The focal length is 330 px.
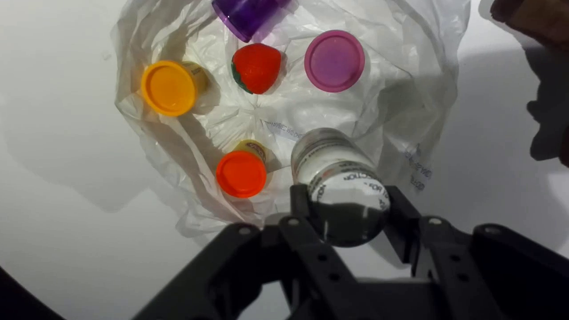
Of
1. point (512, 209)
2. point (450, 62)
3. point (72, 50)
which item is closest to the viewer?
point (450, 62)

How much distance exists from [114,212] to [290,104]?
11.03 inches

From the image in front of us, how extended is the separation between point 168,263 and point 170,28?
1.045 feet

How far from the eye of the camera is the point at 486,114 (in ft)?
1.10

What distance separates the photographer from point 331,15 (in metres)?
0.30

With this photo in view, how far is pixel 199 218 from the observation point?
30.8 cm

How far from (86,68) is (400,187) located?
1.149ft

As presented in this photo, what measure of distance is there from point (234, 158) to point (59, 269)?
1.199 feet

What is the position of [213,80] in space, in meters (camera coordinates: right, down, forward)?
(-0.076, -0.085, 0.340)

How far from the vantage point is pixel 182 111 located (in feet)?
0.99

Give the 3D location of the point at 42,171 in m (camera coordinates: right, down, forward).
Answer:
(-0.309, 0.013, 0.416)

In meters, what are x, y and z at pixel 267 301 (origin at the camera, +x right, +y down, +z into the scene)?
(-0.026, 0.200, 0.469)

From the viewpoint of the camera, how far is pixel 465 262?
95 mm

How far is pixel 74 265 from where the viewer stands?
47.9 centimetres

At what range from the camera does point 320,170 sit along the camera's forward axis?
16.4 centimetres

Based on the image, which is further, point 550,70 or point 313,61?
point 550,70

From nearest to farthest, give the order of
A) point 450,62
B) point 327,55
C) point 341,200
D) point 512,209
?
1. point 341,200
2. point 450,62
3. point 327,55
4. point 512,209

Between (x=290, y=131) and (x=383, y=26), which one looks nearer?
(x=383, y=26)

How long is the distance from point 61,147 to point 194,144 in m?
0.20

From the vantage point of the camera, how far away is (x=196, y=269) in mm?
98

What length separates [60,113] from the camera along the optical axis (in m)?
0.38

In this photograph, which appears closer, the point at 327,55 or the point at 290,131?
the point at 327,55

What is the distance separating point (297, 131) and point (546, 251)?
0.26 m
